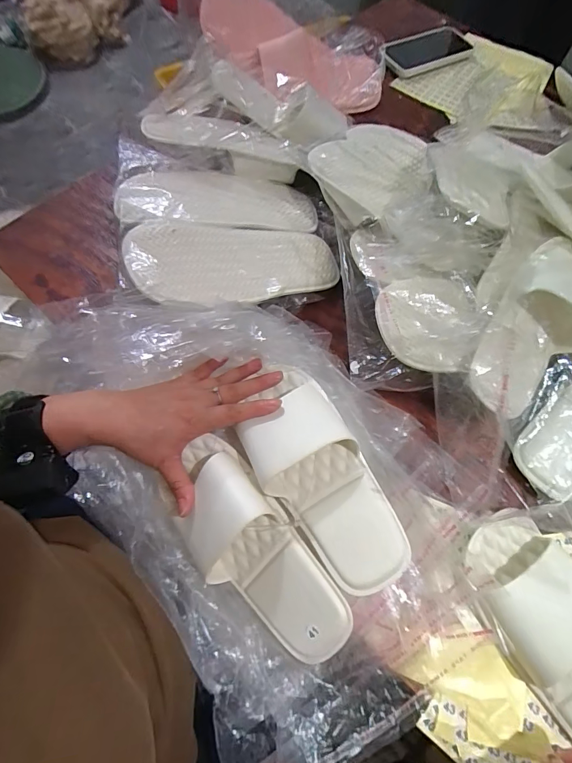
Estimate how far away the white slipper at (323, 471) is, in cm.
36.3
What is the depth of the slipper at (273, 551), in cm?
35.8
